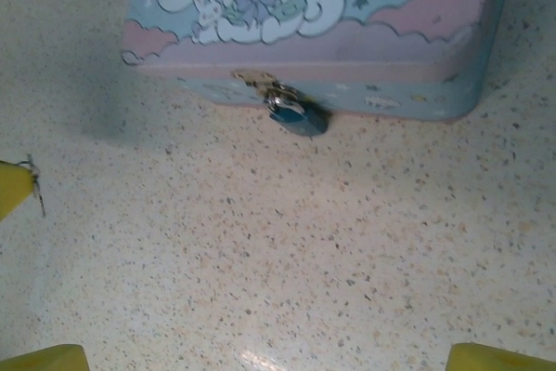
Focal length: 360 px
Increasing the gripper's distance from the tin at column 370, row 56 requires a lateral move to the left.
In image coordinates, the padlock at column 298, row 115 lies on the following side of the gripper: right.
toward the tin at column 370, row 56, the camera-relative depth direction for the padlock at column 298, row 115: closer
